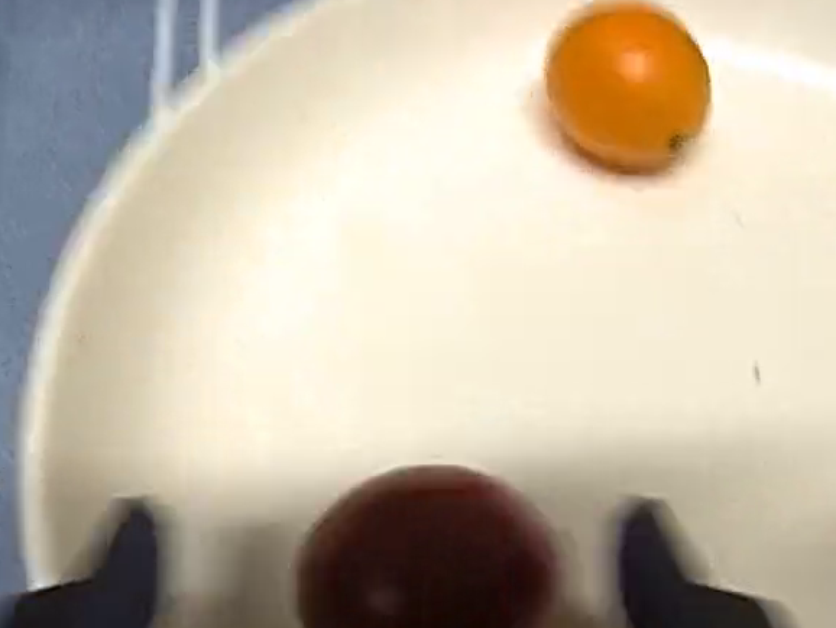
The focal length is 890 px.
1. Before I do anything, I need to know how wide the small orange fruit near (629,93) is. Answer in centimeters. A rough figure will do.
4
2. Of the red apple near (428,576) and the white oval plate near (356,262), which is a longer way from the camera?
white oval plate
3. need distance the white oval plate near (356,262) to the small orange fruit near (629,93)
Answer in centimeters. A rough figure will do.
7
